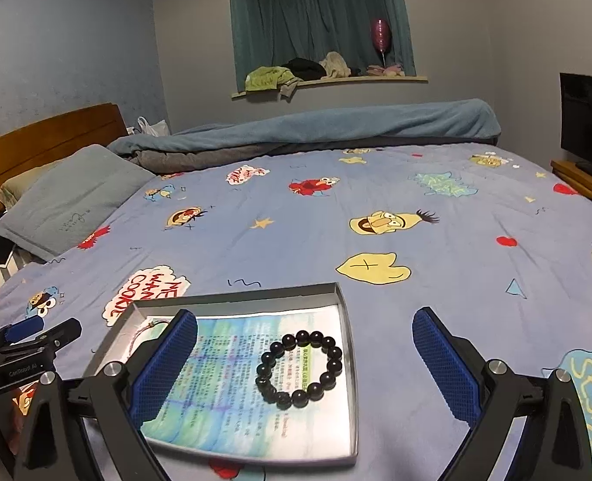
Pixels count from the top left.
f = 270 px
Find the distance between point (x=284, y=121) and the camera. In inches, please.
40.9 inches
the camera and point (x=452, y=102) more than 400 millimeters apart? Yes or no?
yes
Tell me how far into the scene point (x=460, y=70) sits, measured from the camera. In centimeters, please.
158.5 centimeters
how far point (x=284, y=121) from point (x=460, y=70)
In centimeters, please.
176.6 centimeters
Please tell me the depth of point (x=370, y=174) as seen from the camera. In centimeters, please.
69.9 centimeters
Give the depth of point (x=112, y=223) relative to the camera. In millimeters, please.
689 millimeters
